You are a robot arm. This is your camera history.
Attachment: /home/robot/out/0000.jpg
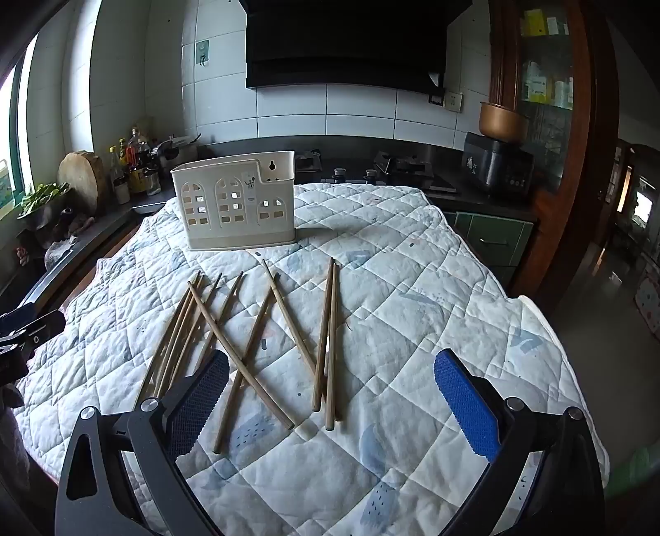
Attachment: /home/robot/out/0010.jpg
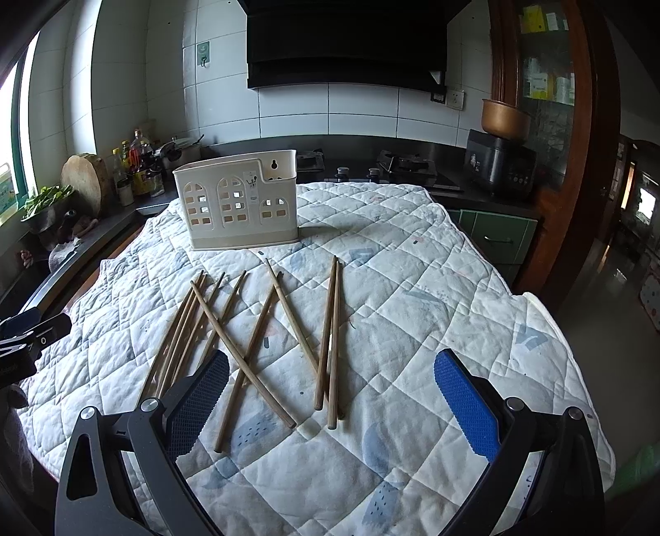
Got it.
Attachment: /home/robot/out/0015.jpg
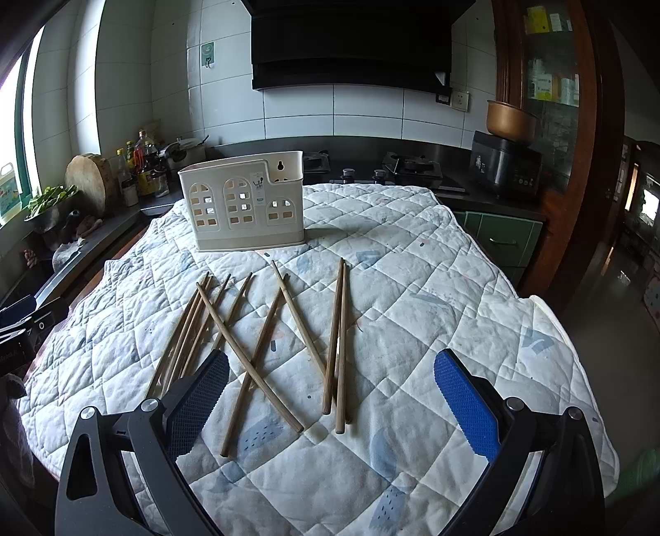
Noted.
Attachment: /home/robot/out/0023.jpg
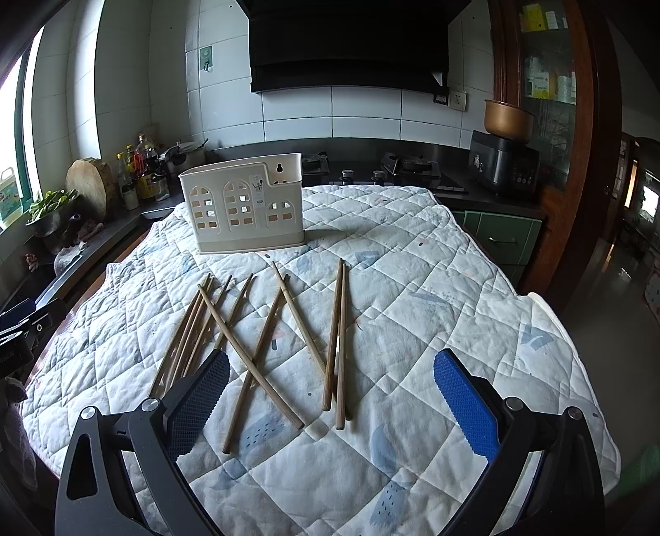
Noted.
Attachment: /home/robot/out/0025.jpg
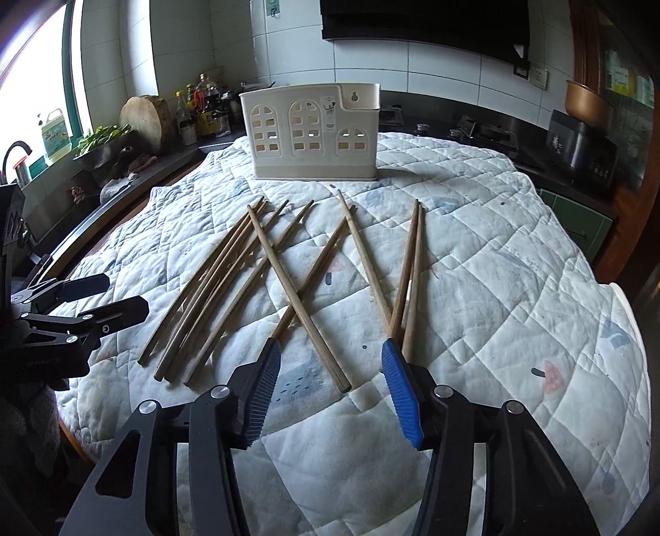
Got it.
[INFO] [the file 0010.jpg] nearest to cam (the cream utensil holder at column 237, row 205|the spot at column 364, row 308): The spot at column 364, row 308
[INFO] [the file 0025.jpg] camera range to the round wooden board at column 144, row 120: 0.625 m
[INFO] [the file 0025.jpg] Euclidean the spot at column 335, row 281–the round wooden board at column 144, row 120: 1.024 m
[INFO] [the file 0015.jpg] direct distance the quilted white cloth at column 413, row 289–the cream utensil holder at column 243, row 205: 0.273 m
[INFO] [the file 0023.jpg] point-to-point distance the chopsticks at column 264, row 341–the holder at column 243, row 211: 0.217 m
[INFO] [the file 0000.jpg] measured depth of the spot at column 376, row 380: 0.219 m
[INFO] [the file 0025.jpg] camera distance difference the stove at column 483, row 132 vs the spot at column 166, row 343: 0.494 m
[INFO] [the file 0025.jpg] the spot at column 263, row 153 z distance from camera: 0.339 m
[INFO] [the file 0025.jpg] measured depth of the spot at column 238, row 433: 0.062 m
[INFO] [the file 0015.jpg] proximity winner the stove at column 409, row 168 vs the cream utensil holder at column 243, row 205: The cream utensil holder
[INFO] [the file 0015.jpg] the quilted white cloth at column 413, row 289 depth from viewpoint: 0.319 m
